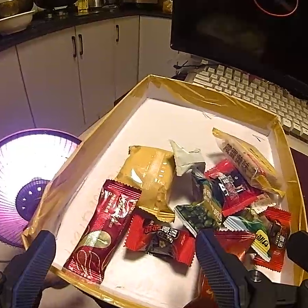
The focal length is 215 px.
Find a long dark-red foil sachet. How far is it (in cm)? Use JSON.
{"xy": [104, 229], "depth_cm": 16.5}
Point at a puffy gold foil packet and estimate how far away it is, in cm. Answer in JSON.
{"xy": [151, 179], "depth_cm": 18.8}
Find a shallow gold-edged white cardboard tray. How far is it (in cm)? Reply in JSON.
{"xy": [208, 100], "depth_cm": 31.3}
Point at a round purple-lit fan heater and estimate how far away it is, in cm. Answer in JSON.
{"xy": [20, 186], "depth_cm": 55.7}
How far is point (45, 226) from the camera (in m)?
0.157
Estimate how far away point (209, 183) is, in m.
0.187
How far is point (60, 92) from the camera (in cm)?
105.5
